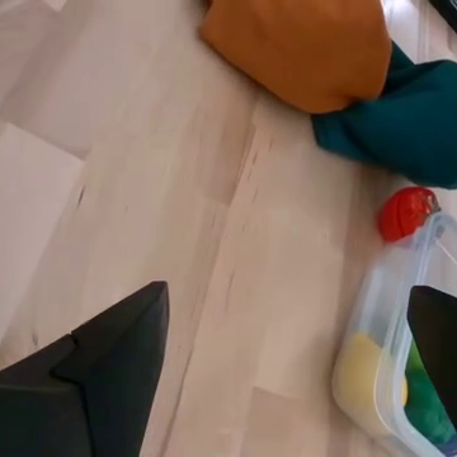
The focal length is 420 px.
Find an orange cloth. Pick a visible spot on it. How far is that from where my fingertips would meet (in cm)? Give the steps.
Where the fingertips would meet: at (290, 304), depth ≈ 10.9 cm
Orange cloth: at (309, 45), depth ≈ 29.2 cm
Ahead = object depth - fingertip depth = 29.2 - 10.9 = 18.3 cm
Right of the fingertips ≈ 3.1 cm
Down from the fingertips ≈ -15.2 cm
Total distance = √(ahead² + right² + down²) = √(18.3² + 3.1² + (-15.2)²) = 24.0 cm
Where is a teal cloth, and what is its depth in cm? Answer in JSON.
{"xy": [419, 132], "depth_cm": 35.1}
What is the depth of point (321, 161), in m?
0.351
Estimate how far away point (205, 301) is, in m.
0.249
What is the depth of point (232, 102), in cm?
30.6
